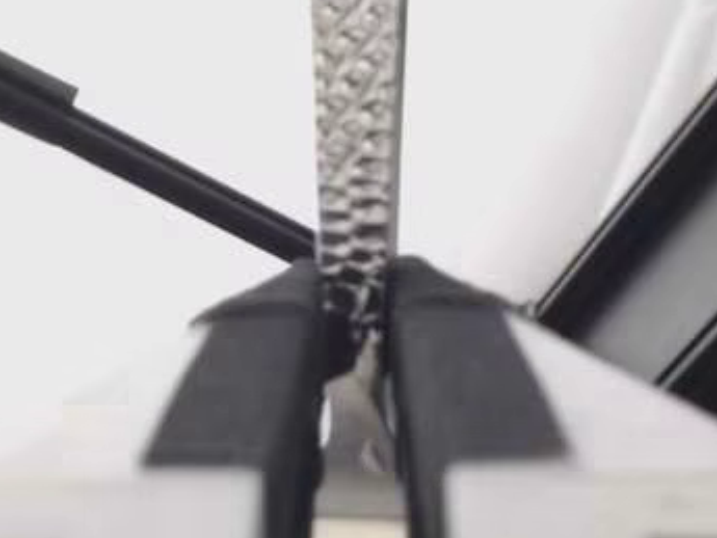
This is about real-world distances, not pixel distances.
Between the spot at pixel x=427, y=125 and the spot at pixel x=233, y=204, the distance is 148 millimeters.
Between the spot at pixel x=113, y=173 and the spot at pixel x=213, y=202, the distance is 62 millimeters.
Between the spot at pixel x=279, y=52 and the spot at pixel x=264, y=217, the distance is 111 millimeters.
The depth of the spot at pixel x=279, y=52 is 847 millimeters.
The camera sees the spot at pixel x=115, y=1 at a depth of 824 millimeters.
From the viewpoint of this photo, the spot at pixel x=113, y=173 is 796 millimeters away.
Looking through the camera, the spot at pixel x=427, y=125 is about 874 millimeters away.
